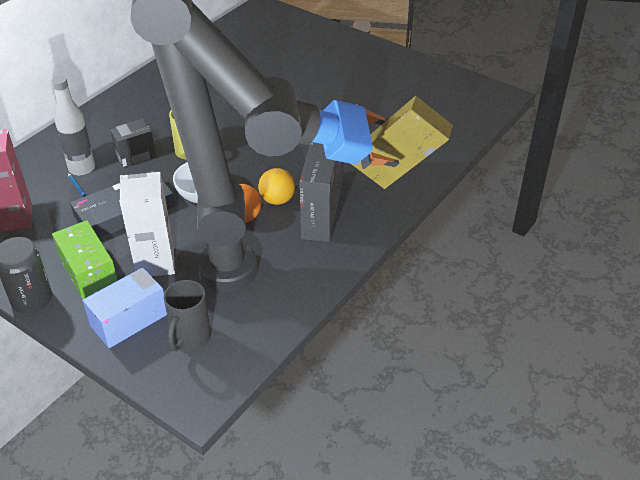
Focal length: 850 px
From the lens, the surface at (294, 116) is about 4 feet away.
Taking depth into account, the surface at (540, 122) and the box seen at (133, 143) are 5 feet apart.
The box seen at (133, 143) lies at roughly 6 feet from the camera.
